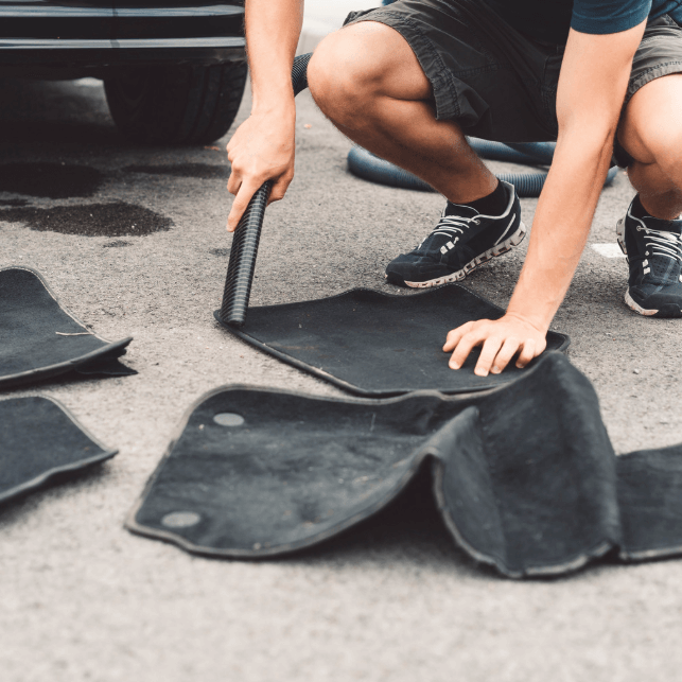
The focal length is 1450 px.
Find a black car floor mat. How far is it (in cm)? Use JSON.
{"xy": [478, 467], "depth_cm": 187.9}
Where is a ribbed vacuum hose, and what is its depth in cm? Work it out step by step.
Pixel: (250, 233)
Endpoints: (225, 324), (302, 54)
Span in pixels = sqrt((302 - 225)**2 + (324 - 54)**2) = 281 px
True span ~ 45.0 cm
Distance from the camera = focal length * true span / span in pixels = 1450 * 45.0 / 281 = 232.2 cm
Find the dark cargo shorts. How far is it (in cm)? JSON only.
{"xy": [527, 67], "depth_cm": 251.7}
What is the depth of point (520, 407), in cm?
197.9
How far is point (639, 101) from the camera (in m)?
2.364
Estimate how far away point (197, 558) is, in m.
1.765
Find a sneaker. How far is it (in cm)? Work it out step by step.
Pixel: (459, 245)
Endpoints: (389, 282), (521, 211)
Span in pixels = sqrt((521 - 389)**2 + (282 - 211)**2) = 150 px
True span ~ 27.2 cm
Distance from the camera = focal length * true span / span in pixels = 1450 * 27.2 / 150 = 262.9 cm
